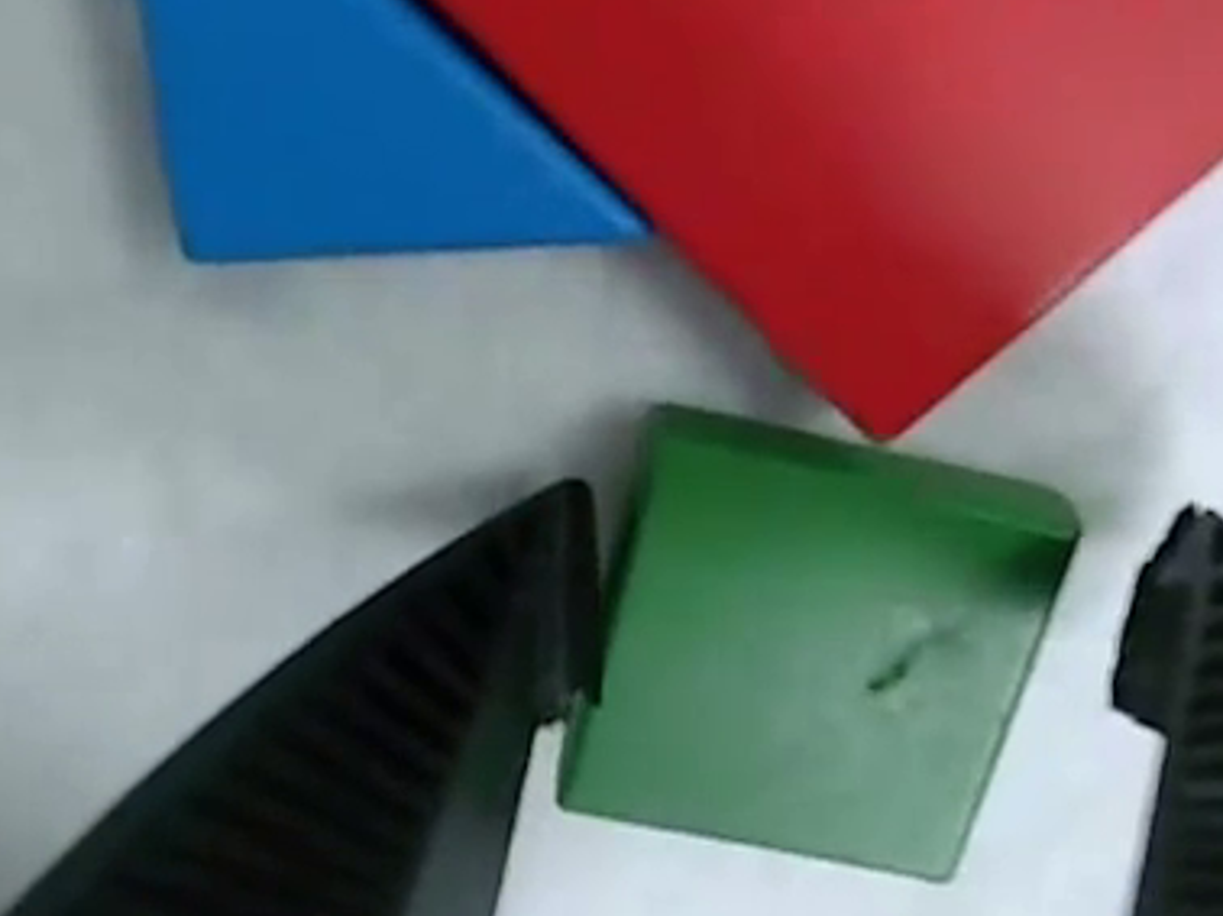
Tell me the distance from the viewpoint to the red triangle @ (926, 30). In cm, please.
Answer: 10.4 centimeters
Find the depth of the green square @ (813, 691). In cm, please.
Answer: 12.0 centimeters
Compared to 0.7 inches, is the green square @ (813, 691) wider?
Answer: yep
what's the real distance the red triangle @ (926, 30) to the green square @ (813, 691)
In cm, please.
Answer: 5.3 centimeters
